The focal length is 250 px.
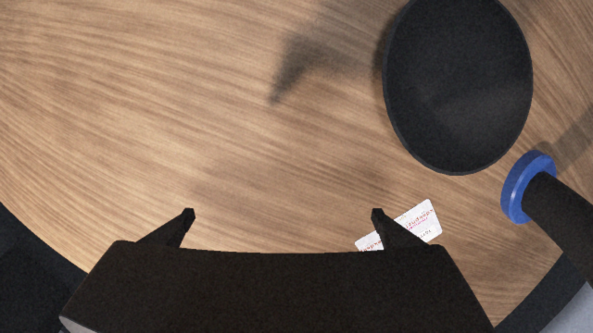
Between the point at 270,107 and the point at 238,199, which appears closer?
the point at 270,107

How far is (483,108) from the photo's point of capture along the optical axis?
0.575ft

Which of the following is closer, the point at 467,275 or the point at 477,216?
the point at 477,216

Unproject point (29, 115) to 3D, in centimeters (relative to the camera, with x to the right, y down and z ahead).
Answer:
(-34.7, -6.7, 18.8)

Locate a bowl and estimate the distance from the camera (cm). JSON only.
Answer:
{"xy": [457, 82], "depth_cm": 17.2}

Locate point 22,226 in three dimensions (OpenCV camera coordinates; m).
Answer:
(-2.376, 0.519, 1.195)

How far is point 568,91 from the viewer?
16.3 centimetres

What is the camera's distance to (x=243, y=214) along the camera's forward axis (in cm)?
22.8

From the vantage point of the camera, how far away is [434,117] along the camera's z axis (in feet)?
0.605

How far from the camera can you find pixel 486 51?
0.507ft

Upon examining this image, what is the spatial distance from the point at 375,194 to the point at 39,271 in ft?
9.626

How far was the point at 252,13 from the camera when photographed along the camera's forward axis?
16.1cm

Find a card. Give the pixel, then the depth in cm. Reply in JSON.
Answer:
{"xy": [412, 220], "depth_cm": 22.7}

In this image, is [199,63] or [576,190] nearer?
[199,63]

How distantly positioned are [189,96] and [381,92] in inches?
6.02

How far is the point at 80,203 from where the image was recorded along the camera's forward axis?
23.3 cm

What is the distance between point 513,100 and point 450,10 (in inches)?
3.73

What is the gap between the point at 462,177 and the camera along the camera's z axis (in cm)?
20.9

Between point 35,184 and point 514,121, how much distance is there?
58.1 cm
